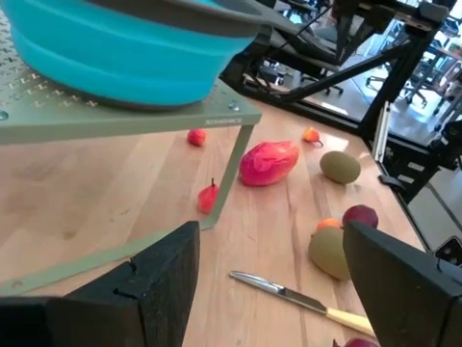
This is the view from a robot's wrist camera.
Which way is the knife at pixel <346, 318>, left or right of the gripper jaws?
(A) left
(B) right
B
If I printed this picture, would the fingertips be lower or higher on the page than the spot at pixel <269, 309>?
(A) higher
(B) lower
A
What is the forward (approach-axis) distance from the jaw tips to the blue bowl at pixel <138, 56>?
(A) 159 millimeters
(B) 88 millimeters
B
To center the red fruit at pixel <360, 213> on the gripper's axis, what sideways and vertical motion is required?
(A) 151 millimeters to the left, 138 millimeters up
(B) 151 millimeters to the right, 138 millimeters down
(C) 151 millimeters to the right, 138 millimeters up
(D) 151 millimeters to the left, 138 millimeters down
B
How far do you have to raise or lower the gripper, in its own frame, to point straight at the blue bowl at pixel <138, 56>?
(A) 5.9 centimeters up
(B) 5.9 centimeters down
A
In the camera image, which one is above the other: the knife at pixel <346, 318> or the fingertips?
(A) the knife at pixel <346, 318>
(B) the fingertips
B
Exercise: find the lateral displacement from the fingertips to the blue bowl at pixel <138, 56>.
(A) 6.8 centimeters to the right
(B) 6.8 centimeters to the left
B
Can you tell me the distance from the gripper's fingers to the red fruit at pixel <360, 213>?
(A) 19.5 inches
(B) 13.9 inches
B
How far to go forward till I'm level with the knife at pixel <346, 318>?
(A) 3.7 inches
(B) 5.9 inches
B
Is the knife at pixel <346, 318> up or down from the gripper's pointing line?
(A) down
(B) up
A
